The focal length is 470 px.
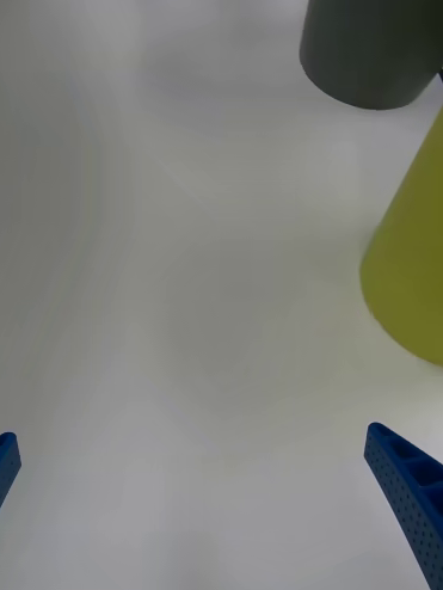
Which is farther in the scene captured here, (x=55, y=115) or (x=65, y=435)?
(x=55, y=115)

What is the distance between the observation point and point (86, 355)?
37.8cm

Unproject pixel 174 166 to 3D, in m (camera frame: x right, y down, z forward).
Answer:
(-0.048, -0.133, 0.488)

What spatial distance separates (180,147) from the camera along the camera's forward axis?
502mm

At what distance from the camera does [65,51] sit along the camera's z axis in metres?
0.54

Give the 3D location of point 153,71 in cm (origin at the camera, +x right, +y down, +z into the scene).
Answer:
(-8.0, -26.3, 55.1)

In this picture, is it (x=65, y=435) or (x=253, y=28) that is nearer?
(x=65, y=435)

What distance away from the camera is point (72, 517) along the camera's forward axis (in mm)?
321

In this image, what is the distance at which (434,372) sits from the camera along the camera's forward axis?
0.42 metres

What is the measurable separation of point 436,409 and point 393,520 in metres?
0.10

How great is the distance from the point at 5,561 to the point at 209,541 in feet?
0.46

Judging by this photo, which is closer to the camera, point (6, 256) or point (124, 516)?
point (124, 516)

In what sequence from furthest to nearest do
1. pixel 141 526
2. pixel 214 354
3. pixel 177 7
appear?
pixel 177 7
pixel 214 354
pixel 141 526

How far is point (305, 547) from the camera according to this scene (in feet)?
1.11

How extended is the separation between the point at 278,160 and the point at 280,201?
5.6 centimetres

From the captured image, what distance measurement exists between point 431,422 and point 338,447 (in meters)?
0.08

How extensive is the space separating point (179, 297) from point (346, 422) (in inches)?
6.89

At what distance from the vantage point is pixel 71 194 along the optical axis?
450mm

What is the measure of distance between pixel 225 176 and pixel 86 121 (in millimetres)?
161

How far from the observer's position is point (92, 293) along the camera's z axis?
1.329 ft

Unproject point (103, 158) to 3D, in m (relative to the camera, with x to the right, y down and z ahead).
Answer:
(-0.121, -0.140, 0.478)

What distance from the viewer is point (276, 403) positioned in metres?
0.39

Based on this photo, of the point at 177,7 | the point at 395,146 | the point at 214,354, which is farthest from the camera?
the point at 177,7
